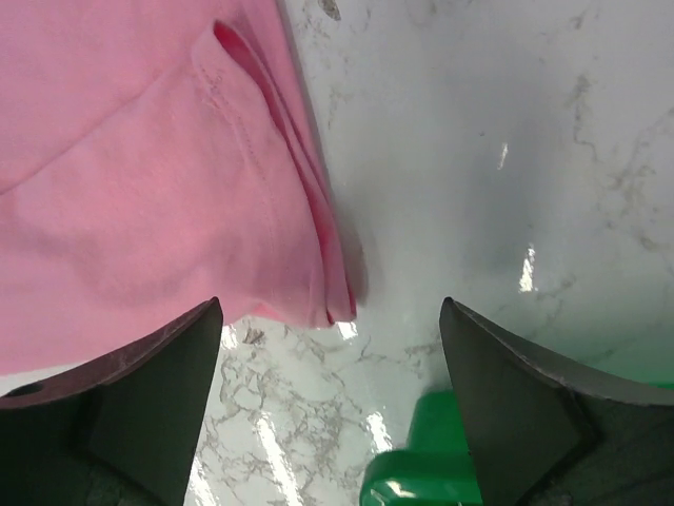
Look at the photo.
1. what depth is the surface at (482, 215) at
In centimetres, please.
15.8 cm.
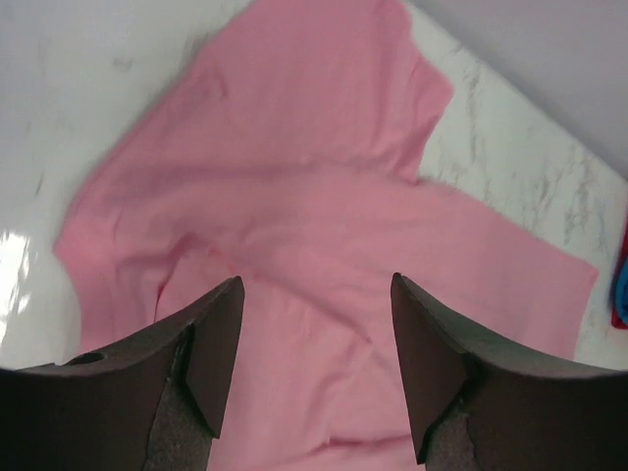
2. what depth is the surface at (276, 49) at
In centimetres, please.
27.9 cm.
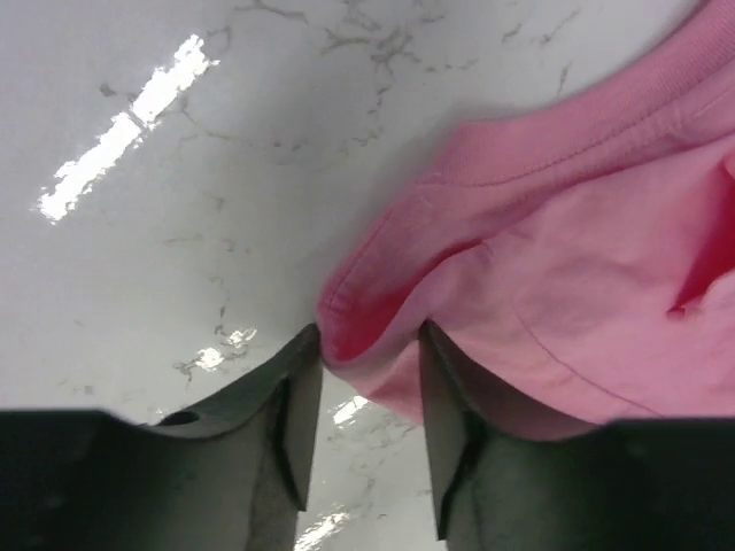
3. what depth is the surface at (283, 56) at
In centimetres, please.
11.3 cm.
